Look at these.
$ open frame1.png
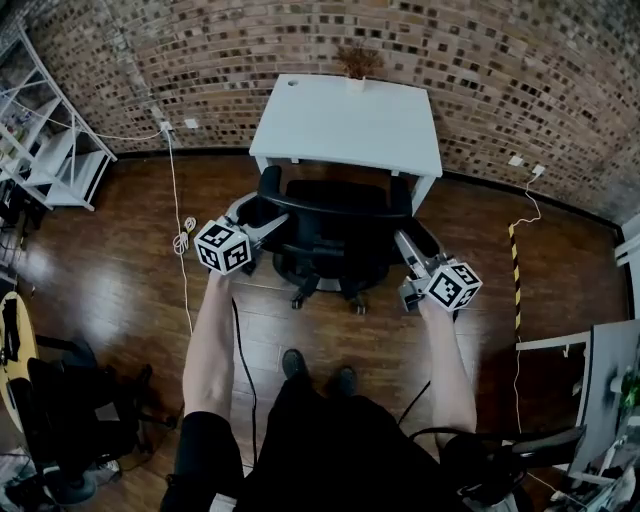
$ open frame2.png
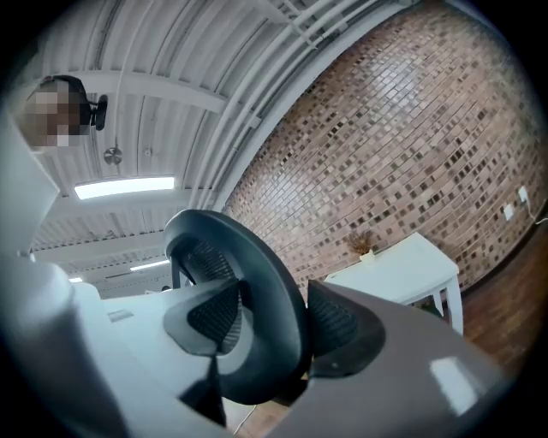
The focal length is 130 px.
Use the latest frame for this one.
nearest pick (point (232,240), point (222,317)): Point (222,317)
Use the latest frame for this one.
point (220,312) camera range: 6 centimeters
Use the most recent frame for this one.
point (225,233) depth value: 10 centimeters
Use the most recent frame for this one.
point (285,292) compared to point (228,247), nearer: Point (285,292)
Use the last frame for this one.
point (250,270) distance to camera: 9 centimeters
